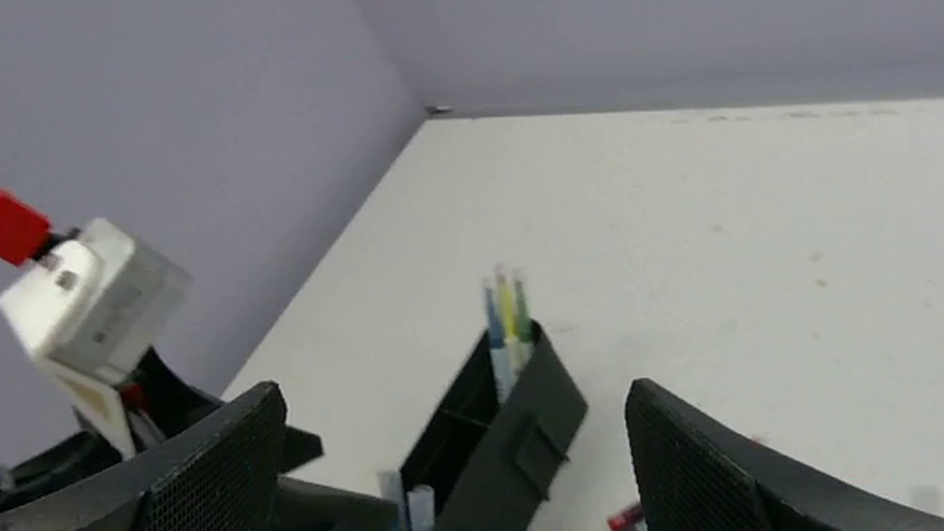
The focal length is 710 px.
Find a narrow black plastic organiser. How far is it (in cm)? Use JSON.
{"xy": [489, 459], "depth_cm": 46.3}
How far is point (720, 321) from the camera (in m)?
0.55
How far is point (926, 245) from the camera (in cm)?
50.7
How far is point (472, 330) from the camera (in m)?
0.67
